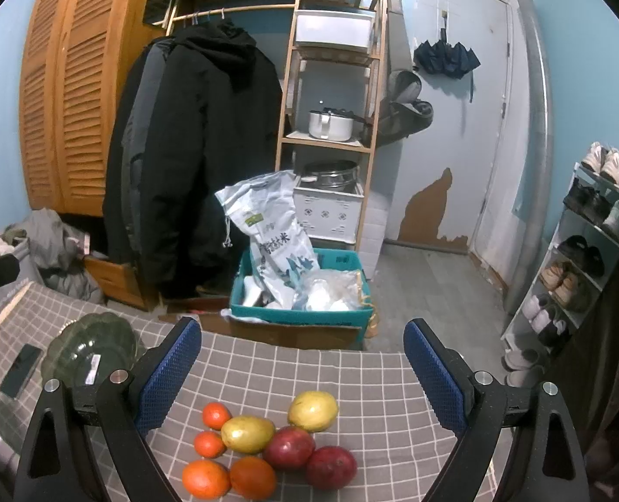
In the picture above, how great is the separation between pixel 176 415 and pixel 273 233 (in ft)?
1.659

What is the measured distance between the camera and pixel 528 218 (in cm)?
107.6

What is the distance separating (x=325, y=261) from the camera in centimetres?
85.0

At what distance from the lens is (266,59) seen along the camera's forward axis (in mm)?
802

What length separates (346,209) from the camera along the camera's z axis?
0.824 m

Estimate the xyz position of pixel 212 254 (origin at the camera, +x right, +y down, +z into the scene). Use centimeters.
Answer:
(-28.1, 0.9, 74.7)

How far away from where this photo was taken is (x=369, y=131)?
85.6 cm

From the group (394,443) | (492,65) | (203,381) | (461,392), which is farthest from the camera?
(492,65)

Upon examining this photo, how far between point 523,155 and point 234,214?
5.489 ft

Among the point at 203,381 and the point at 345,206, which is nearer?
the point at 203,381

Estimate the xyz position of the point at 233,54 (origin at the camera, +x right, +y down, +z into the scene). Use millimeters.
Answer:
(-219, -579, 609)

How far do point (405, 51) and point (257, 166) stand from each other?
646 mm

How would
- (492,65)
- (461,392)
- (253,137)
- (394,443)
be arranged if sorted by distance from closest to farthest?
(461,392) < (394,443) < (253,137) < (492,65)

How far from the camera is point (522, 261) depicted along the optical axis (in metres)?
1.111

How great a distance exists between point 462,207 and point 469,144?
43.3 centimetres

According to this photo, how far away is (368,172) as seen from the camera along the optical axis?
0.793 metres

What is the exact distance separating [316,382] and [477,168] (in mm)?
1690

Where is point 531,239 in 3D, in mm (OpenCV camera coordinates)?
(1168, -59, 1055)

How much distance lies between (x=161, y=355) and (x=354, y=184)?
35.98 inches

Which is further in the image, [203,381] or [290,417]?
[203,381]

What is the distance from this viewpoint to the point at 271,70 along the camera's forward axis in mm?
836

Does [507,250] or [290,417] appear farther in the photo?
[507,250]

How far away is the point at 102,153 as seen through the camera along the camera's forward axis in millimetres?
643
